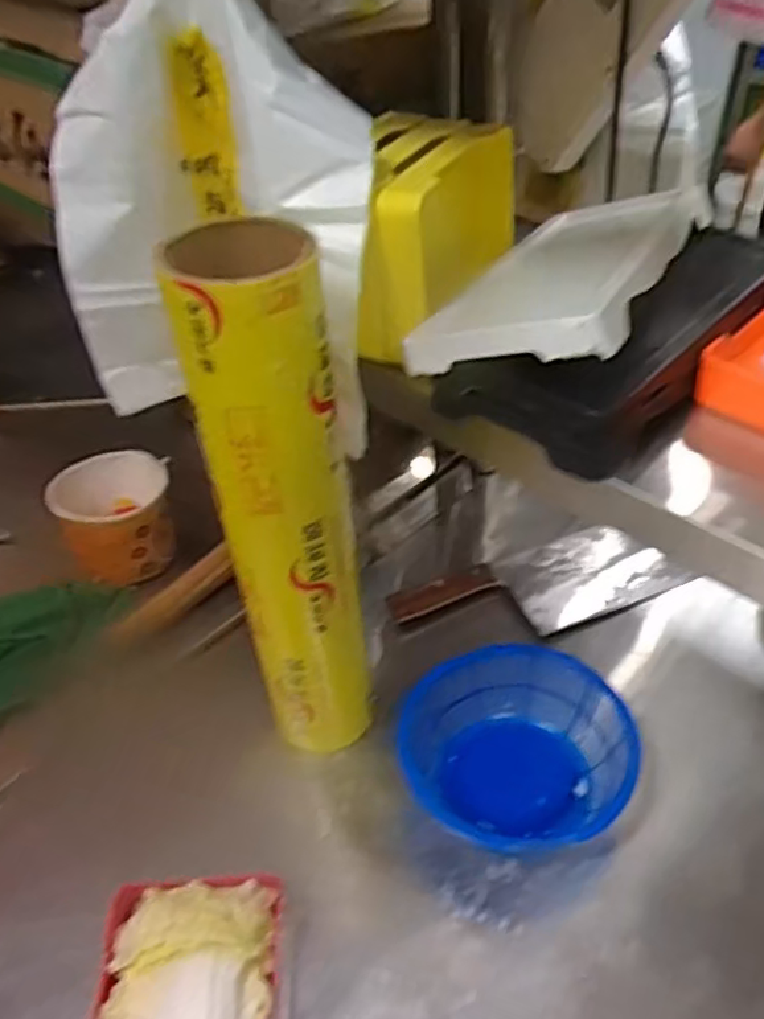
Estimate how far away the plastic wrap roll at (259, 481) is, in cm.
54.9
